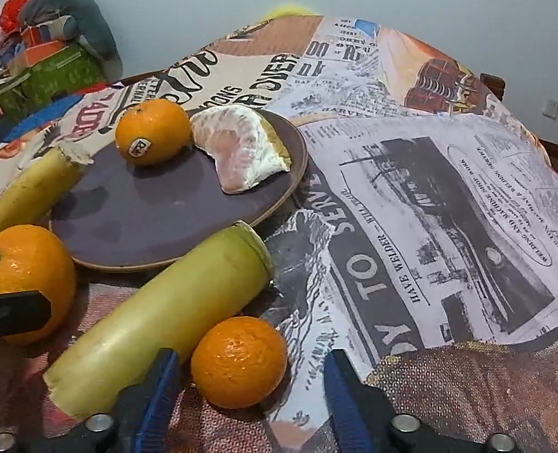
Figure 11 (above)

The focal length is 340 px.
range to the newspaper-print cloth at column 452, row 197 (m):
0.221
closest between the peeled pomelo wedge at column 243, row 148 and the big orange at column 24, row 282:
big orange
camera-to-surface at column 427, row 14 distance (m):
1.109
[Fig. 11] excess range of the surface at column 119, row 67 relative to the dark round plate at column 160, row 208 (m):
1.300
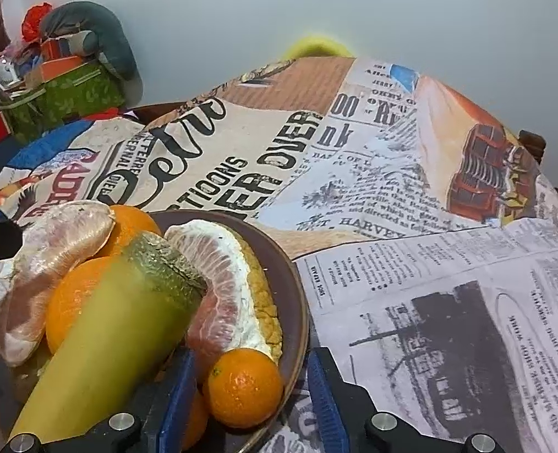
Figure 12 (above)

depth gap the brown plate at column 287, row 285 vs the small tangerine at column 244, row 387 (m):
0.058
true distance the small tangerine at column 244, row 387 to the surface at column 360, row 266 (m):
0.111
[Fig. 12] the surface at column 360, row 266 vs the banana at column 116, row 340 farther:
surface at column 360, row 266
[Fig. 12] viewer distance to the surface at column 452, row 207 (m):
0.267
